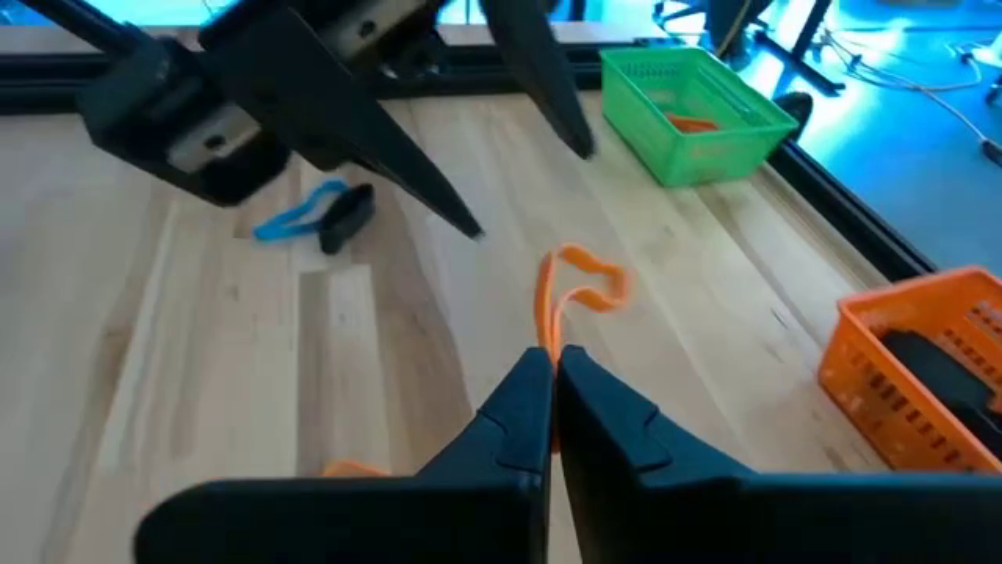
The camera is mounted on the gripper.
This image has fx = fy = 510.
Question: If a hand at the photo's centre retreats from the orange basket at pixel 944,306, does it go left or right?
Answer: left

Question: Which side of the photo is the green basket at pixel 659,80 on, left or right?
Answer: right

Question: If you swept your gaze across the photo from one side edge to the other, which edge, left or right, should you start from to reach the green basket at pixel 659,80 as late as possible?
Answer: left

